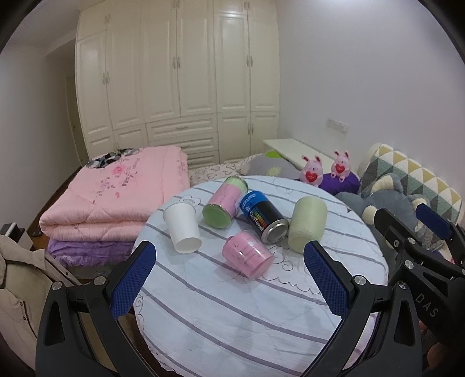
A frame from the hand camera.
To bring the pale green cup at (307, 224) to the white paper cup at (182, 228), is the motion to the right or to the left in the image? left
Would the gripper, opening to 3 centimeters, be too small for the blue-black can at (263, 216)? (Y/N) Y
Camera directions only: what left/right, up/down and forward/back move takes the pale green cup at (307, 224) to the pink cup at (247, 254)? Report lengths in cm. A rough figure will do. 11 left, 4 down, 4 back
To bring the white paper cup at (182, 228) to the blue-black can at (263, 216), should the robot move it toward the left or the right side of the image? right
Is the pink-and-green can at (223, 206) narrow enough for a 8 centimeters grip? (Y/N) Y
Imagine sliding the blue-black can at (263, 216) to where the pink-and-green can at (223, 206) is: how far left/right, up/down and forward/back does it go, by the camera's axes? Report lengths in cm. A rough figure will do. 8 left, 2 up, 3 forward
